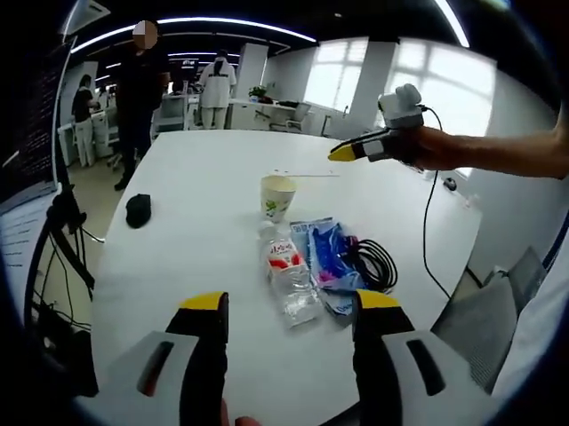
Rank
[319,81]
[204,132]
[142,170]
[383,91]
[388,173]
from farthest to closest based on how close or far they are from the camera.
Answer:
[319,81], [383,91], [388,173], [204,132], [142,170]

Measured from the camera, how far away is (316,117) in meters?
3.19

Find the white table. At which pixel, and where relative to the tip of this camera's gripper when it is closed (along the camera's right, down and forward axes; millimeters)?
(196, 191), offset (-232, -102, 299)

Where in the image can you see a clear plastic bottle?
(289,271)

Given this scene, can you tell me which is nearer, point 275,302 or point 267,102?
point 275,302

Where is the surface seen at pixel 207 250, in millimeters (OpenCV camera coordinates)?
(-141, 66, 295)

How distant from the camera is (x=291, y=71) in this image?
4.31 meters

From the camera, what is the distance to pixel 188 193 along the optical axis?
1.340ft

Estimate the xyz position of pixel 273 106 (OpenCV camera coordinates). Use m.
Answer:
(-0.300, -1.898, 2.965)

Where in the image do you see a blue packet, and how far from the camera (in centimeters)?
(327, 257), 31.3 centimeters

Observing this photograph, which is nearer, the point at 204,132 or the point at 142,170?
the point at 142,170

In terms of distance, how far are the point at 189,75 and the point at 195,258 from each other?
321.9 cm

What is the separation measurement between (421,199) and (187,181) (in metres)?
0.97

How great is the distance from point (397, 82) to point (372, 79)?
458 millimetres

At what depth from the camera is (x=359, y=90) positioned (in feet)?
8.59

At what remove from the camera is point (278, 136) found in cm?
100.7

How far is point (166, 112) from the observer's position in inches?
69.61

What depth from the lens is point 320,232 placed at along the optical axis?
357 mm

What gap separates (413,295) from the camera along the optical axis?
29.2 cm

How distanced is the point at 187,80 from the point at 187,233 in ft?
10.22
